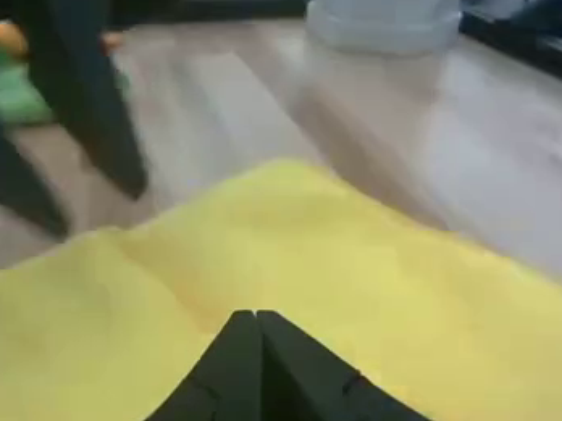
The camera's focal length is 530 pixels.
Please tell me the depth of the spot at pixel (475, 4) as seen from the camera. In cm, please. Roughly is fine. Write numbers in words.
Fifty-three centimetres
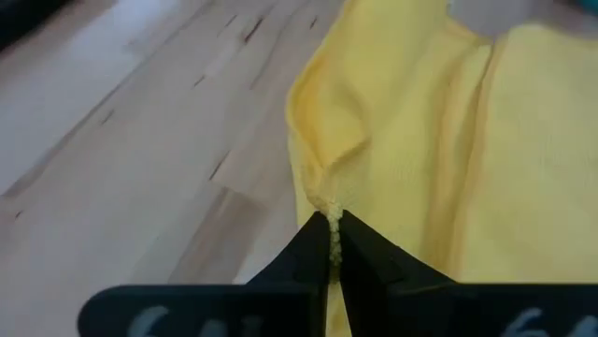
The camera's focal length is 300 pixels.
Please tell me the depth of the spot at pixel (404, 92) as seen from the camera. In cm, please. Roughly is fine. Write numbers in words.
Eighteen centimetres
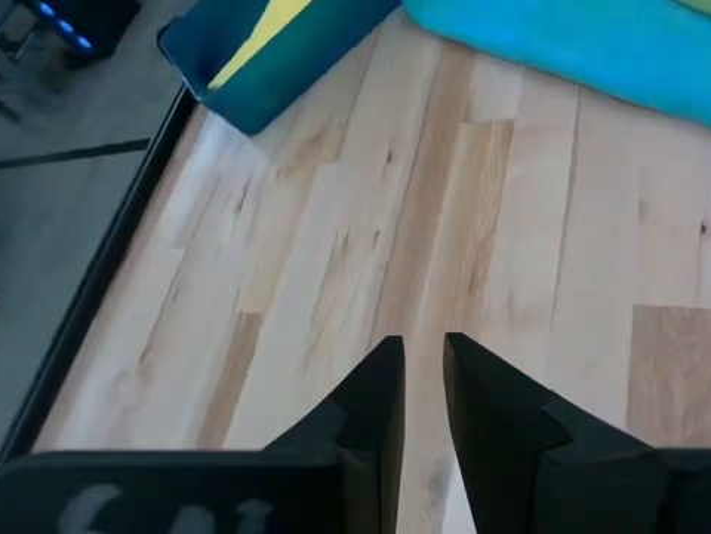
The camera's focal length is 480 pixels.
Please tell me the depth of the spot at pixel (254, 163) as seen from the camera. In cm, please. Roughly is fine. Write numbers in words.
Forty-nine centimetres
